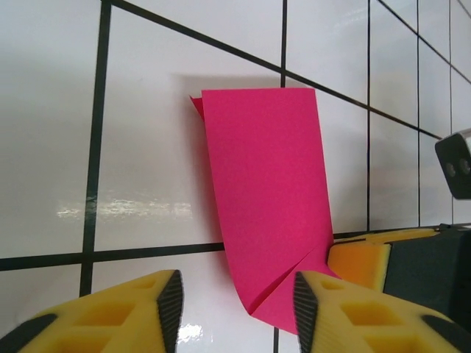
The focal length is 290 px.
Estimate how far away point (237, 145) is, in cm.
14.5
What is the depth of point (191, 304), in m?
0.13
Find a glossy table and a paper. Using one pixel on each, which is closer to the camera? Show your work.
Glossy table: pixel (146, 147), depth ≈ 12.1 cm
Paper: pixel (265, 191), depth ≈ 15.6 cm
Comparison: 12.1 < 15.6
Closer to the camera: glossy table
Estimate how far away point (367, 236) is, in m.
0.20
